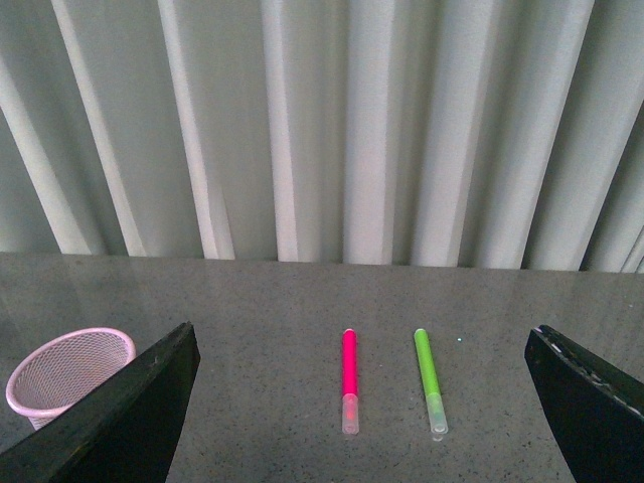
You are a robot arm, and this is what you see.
range to the point at [230, 86] (mm): 548
Euclidean distance the point at [607, 400] to the point at [195, 437] (mm): 389
foreground pick, the point at [99, 214] vs the point at [195, 437]: point at [195, 437]
distance between the point at [230, 86] and the point at [99, 214] (mm): 337
the point at [17, 358]/the point at [607, 400] farther from lens: point at [17, 358]
the point at [17, 358] → the point at [476, 69] length (mm): 661
the point at [489, 71] range from camera (mm): 497
